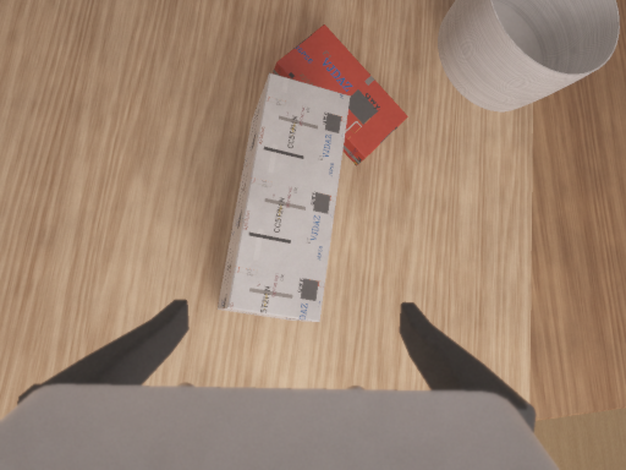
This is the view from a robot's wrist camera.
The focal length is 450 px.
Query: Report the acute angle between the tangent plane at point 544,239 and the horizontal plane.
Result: 0 degrees
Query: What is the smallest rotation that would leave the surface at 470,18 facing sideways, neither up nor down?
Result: 3 degrees
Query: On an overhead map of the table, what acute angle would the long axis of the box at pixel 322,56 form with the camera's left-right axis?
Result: 44 degrees
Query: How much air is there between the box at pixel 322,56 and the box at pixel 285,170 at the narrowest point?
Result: 0.3 in
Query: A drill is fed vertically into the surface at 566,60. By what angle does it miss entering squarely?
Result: 85 degrees
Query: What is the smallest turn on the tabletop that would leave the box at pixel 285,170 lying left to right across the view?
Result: 82 degrees
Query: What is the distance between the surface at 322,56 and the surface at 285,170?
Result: 4.9 in
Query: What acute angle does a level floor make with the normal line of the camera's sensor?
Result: 71 degrees
